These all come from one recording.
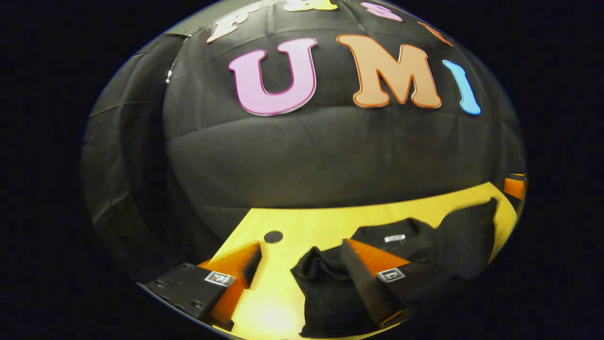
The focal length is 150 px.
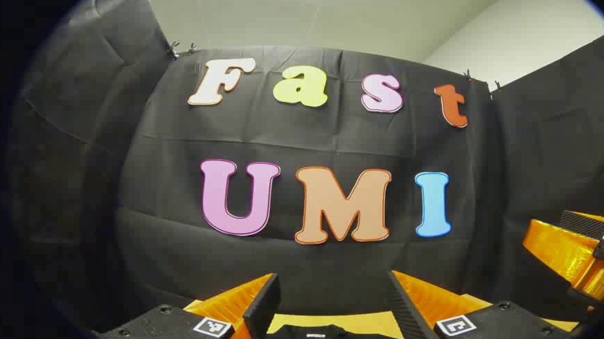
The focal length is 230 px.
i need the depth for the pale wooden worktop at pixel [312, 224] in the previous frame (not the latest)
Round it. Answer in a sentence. Along the camera's viewing axis, the pale wooden worktop at pixel [312, 224] in the previous frame (not the latest) is 39 centimeters out.
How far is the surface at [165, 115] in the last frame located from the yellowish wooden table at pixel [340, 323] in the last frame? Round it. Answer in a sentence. The yellowish wooden table at pixel [340, 323] in the last frame lies at a distance from the surface at [165, 115] in the last frame of about 117 centimeters.
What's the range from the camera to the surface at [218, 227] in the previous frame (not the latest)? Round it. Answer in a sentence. The distance between the lens and the surface at [218, 227] in the previous frame (not the latest) is 58 centimeters.
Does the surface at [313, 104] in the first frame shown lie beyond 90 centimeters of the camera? no
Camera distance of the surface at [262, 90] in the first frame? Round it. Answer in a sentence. In camera coordinates, the surface at [262, 90] in the first frame has a depth of 37 centimeters.
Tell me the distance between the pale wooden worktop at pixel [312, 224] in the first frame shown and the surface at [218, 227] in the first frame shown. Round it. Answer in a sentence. The direct distance between the pale wooden worktop at pixel [312, 224] in the first frame shown and the surface at [218, 227] in the first frame shown works out to 48 centimeters.
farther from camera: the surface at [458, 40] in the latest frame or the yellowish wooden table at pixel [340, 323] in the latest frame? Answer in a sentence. Of the surface at [458, 40] in the latest frame and the yellowish wooden table at pixel [340, 323] in the latest frame, the more remote from the camera is the surface at [458, 40] in the latest frame.
